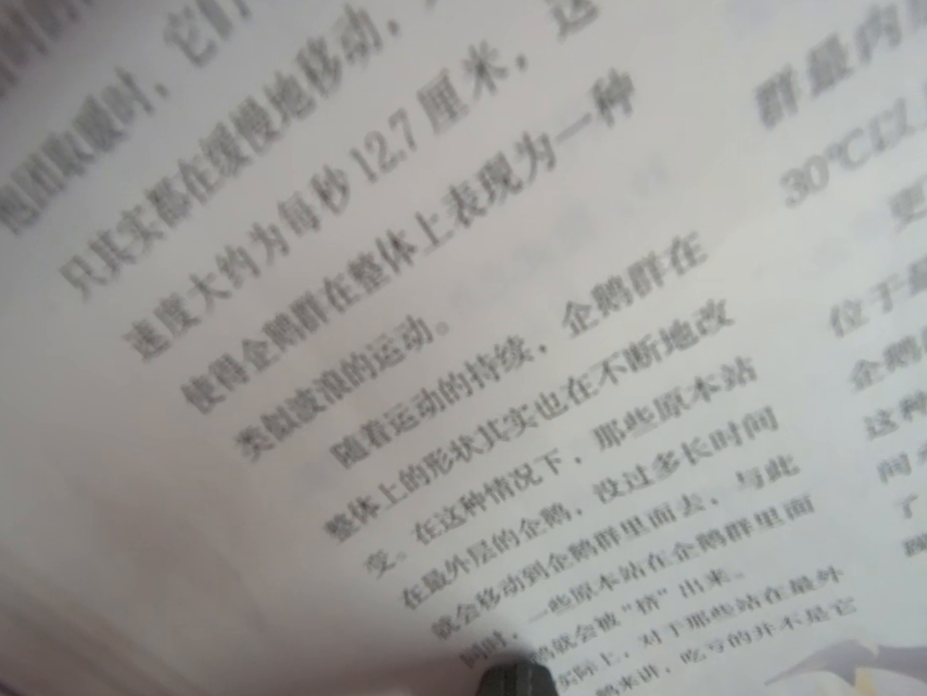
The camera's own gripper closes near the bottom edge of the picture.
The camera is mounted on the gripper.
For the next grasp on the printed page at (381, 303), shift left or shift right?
left
